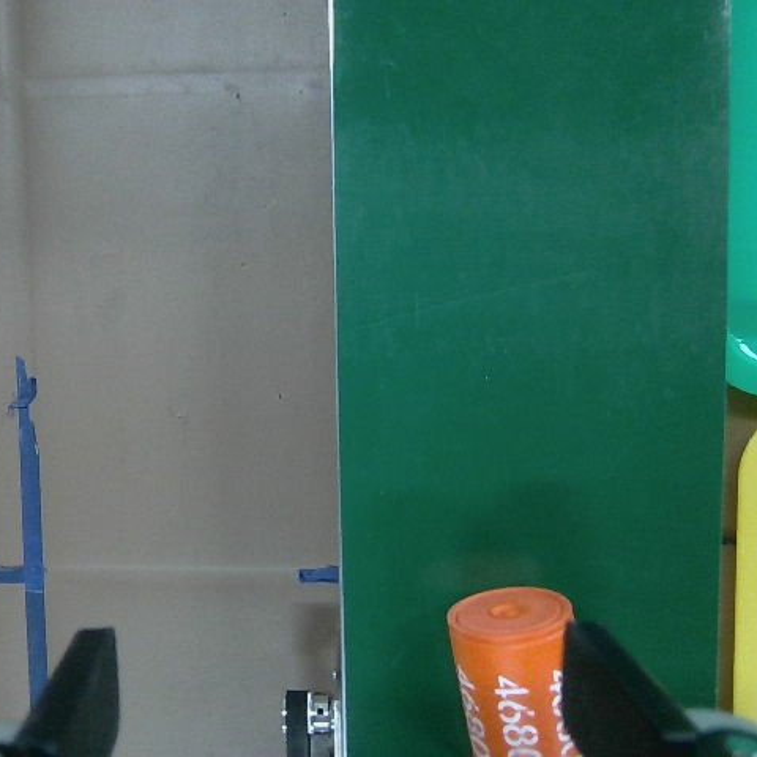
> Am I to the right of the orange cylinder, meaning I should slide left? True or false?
False.
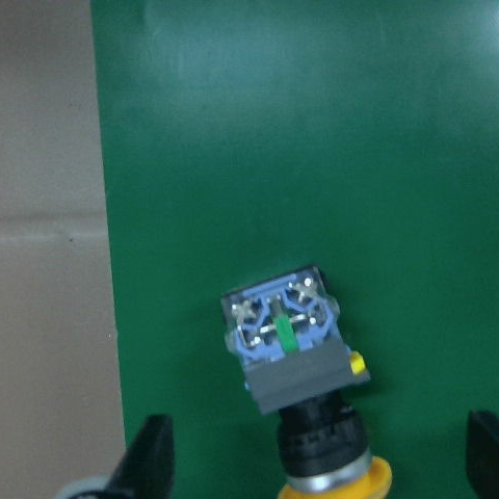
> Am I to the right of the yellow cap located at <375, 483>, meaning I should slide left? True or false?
False.
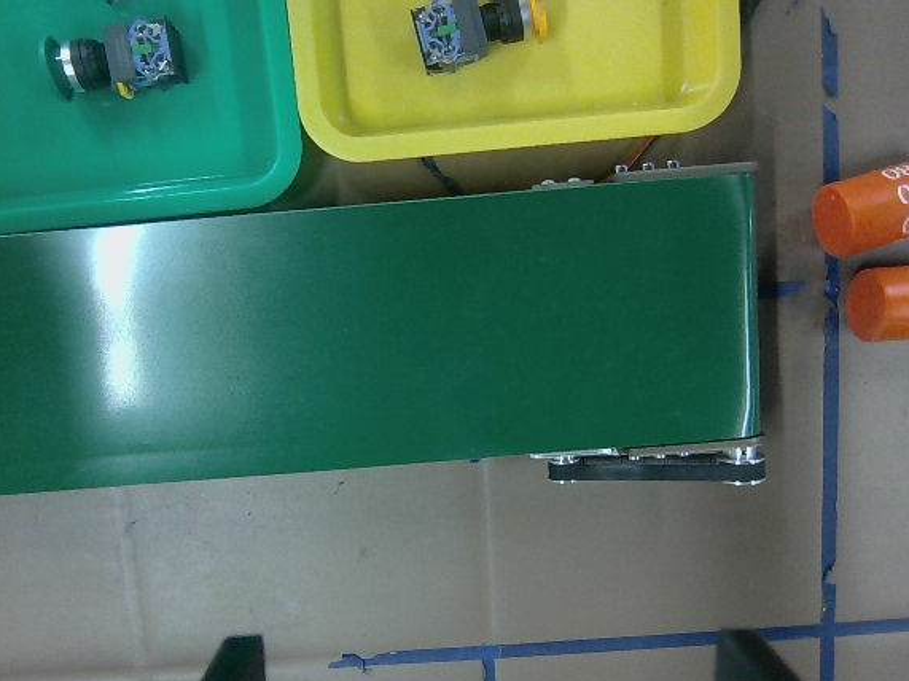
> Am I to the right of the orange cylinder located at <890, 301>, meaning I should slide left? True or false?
False.
